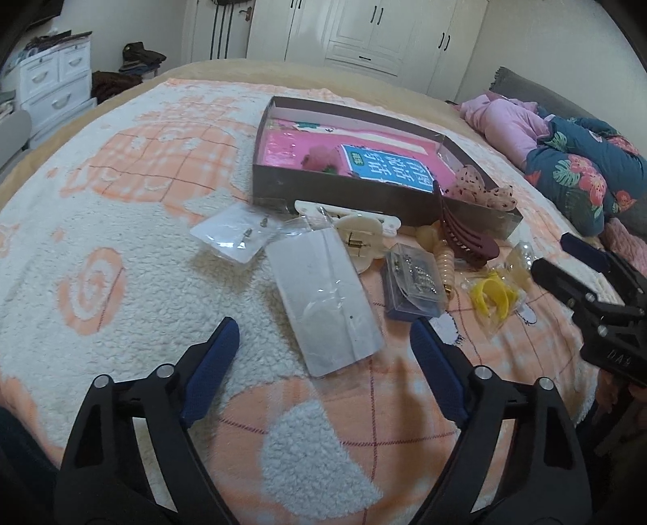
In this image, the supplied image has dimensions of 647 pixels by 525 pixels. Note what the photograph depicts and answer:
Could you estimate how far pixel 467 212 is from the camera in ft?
0.681

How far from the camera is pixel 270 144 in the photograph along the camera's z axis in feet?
0.868

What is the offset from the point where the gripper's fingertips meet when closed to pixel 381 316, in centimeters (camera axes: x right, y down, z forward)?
(3.4, 0.0, 0.9)

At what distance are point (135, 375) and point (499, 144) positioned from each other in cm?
110.6

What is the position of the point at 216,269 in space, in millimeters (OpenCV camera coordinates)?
(-62, 7, 136)

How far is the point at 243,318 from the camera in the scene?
0.395 ft

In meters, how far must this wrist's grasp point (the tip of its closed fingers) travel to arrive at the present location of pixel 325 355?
0.024

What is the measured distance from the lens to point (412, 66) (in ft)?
6.437

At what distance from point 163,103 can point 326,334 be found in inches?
19.39

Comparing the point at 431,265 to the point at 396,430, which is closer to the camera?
the point at 396,430

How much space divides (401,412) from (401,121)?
39.9 centimetres

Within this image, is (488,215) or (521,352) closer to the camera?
(521,352)

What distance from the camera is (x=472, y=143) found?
58.8cm

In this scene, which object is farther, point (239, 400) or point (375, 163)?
point (375, 163)

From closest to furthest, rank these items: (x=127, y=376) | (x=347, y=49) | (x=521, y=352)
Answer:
1. (x=127, y=376)
2. (x=521, y=352)
3. (x=347, y=49)

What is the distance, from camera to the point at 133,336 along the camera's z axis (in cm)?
9.6

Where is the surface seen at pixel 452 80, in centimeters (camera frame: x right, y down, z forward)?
(149.1, -203.6, 203.0)

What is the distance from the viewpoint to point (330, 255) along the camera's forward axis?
0.415 ft

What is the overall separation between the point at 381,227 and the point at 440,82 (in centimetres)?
304.5

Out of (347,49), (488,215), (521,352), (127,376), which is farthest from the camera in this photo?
(347,49)

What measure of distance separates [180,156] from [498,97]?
48.35 inches

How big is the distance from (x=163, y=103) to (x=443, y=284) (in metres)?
0.513

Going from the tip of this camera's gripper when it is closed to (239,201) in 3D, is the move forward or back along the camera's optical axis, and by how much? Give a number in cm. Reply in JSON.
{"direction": "forward", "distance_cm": 6.0}

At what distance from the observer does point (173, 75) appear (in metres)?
0.584

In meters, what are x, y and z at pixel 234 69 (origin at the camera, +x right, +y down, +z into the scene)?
(-0.342, -0.727, 0.718)

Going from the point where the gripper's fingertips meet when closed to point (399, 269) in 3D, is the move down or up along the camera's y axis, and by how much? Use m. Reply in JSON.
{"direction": "up", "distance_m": 0.027}

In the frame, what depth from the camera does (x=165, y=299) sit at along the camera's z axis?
11.4 cm
